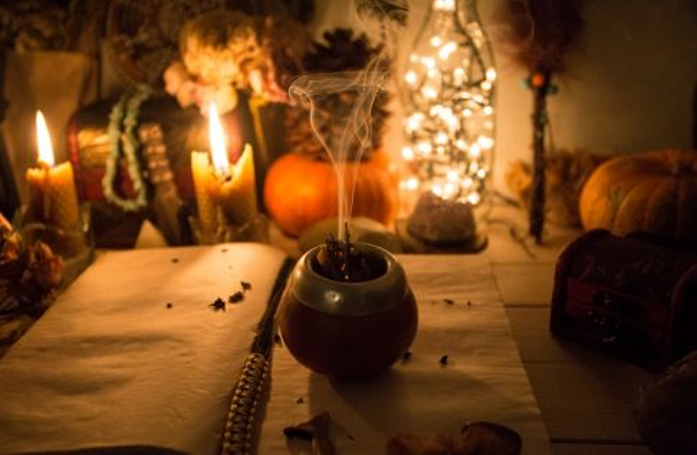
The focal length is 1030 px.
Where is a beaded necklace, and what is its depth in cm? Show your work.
Pixel: (128, 149)
Edge pixels: (122, 208), (127, 95)
Size in the image = √((127 − 122)² + (208 − 95)²) = 113 px
Actual size ≈ 10.1 cm
Distance = focal length × actual size / size in the image = 1030 × 10.1 / 113 = 92.1 cm
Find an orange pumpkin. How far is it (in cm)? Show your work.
Pixel: (319, 191)
Edge pixels: (265, 193), (394, 188)
Size in the image = √((394 − 265)² + (193 − 188)²) = 129 px
Actual size ≈ 12.1 cm
Distance = focal length × actual size / size in the image = 1030 × 12.1 / 129 = 96.6 cm
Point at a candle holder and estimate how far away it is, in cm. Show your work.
Pixel: (62, 241)
Edge pixels: (19, 216), (92, 259)
Size in the image = √((92 − 19)² + (259 − 216)²) = 85 px
Actual size ≈ 6.8 cm
Distance = focal length × actual size / size in the image = 1030 × 6.8 / 85 = 82.4 cm
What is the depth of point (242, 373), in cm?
65.3
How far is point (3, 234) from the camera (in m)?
0.742
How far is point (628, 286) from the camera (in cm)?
69.0
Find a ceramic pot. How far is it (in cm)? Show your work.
Pixel: (348, 317)
Edge pixels: (279, 323), (417, 312)
Size in the image = √((417 − 279)² + (323 − 312)²) = 138 px
Actual size ≈ 8.4 cm
Distance = focal length × actual size / size in the image = 1030 × 8.4 / 138 = 62.7 cm
